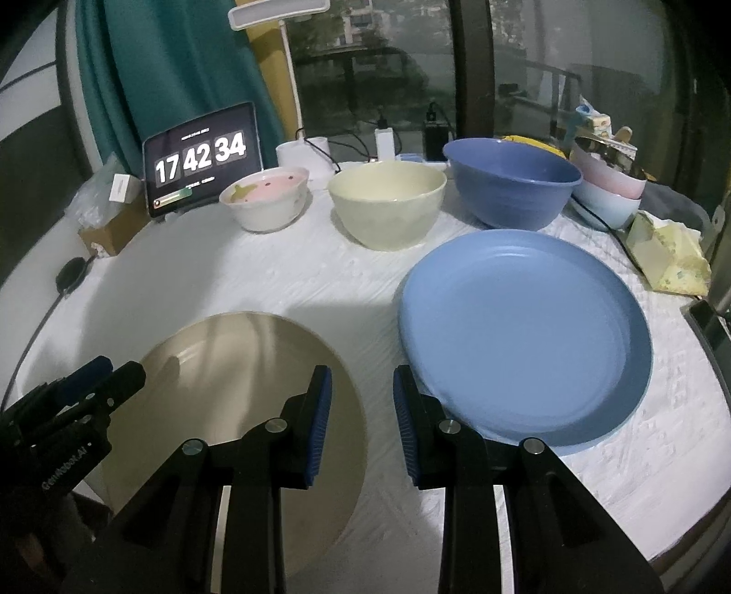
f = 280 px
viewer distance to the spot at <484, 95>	41.9 centimeters
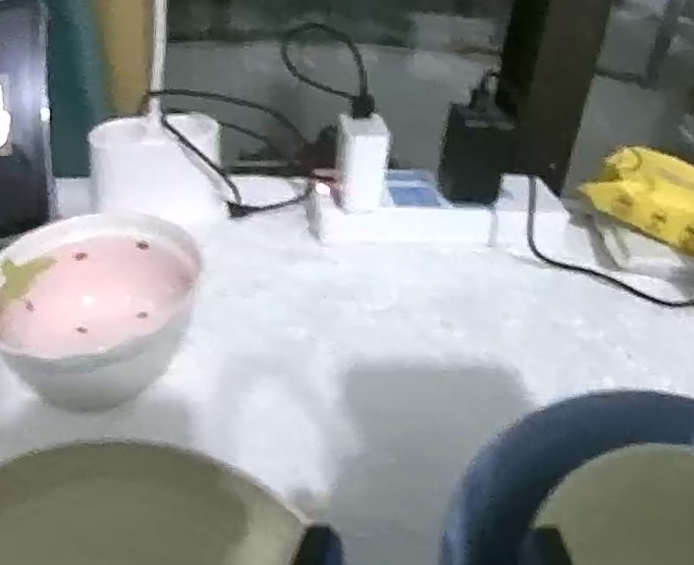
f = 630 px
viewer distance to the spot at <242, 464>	27.3 centimeters
